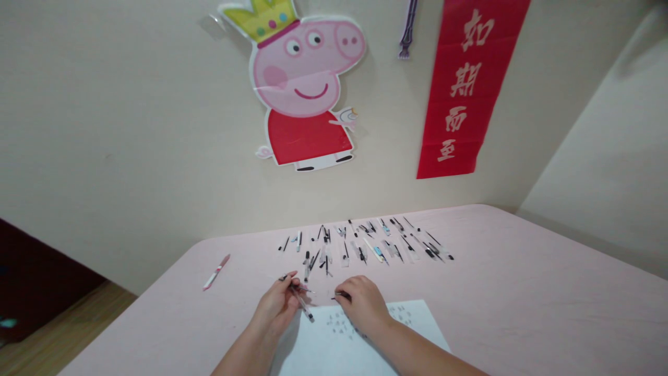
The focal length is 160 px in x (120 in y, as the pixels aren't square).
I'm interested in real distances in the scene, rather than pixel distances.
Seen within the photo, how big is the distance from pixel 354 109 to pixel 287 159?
266mm

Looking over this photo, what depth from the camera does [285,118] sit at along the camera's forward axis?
0.43 m

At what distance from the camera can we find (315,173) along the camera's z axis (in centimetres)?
54.6

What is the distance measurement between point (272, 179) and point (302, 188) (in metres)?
0.11

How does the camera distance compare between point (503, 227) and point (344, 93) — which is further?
point (503, 227)

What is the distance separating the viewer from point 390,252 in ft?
1.61

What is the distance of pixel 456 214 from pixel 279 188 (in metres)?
0.69

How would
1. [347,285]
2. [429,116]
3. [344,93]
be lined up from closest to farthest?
1. [347,285]
2. [344,93]
3. [429,116]

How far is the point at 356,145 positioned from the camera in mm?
504

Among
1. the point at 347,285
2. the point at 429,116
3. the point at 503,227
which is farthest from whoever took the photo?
the point at 503,227

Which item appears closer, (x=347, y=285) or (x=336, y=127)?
(x=347, y=285)

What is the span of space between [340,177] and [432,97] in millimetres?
391

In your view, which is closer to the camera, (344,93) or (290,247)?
(344,93)

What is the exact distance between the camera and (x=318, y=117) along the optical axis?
43.7cm

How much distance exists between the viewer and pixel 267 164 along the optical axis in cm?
51.0

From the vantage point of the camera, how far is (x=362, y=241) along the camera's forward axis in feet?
1.81

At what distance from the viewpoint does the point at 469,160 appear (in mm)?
583

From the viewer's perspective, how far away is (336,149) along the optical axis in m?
0.50

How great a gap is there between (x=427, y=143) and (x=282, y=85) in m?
0.47

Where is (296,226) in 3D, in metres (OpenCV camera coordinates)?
(-0.151, 0.197, 0.673)

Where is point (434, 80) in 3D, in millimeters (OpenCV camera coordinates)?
(264, -380, 428)

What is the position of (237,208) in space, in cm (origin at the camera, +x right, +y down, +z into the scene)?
(-34.4, 8.5, 58.8)

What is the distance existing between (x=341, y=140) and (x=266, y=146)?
221 mm
